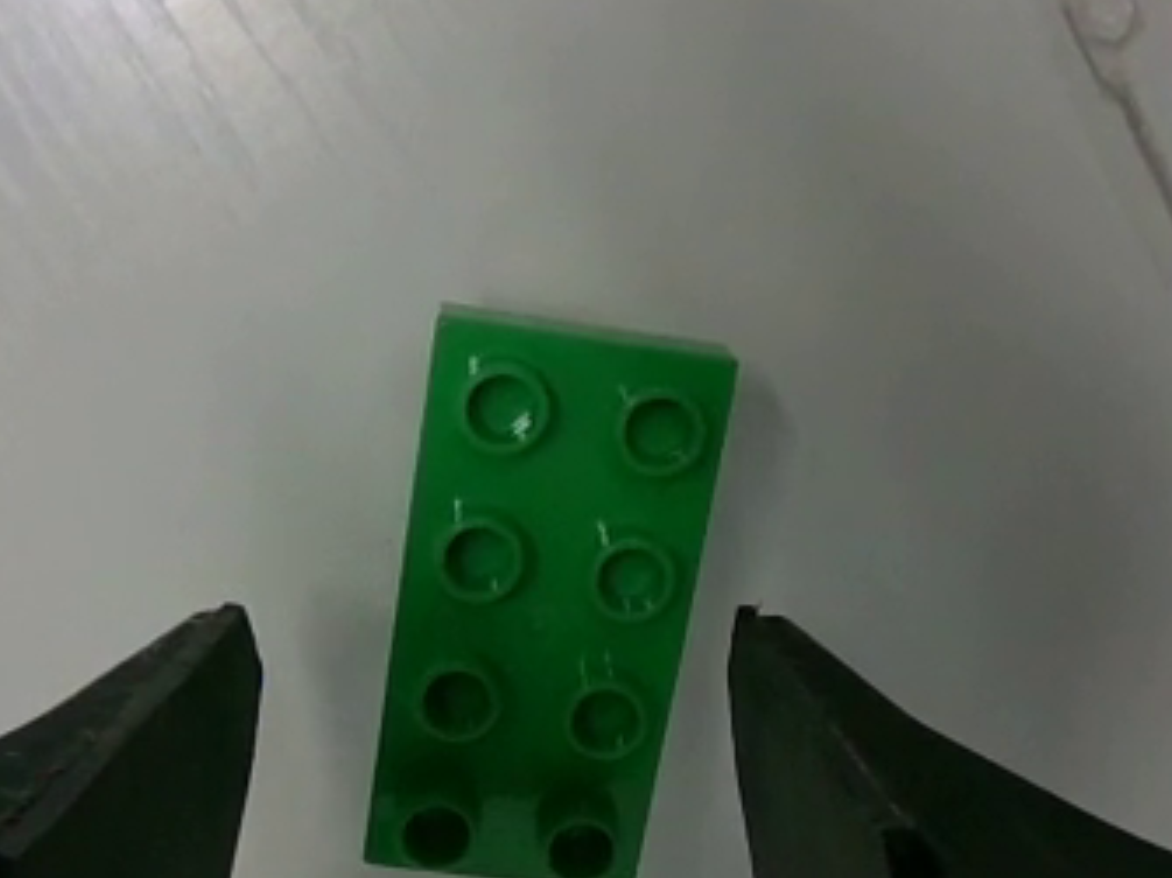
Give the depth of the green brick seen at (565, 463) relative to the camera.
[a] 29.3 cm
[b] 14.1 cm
b
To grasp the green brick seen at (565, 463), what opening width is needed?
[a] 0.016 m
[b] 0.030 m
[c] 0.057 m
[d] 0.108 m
b
